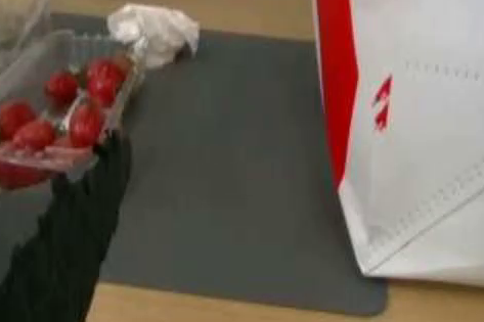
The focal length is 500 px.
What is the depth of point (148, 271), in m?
0.28
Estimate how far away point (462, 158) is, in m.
0.26
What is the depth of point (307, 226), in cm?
32.9
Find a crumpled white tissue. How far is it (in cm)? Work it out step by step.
Position in the image: (154, 33)
Opposite edges: (109, 33), (197, 43)
Apparent size = √((197 - 109)² + (43 - 33)²) = 89 px
True size ≈ 9.0 cm
Distance from the camera = focal length × true size / apparent size = 500 × 9.0 / 89 = 50.6 cm
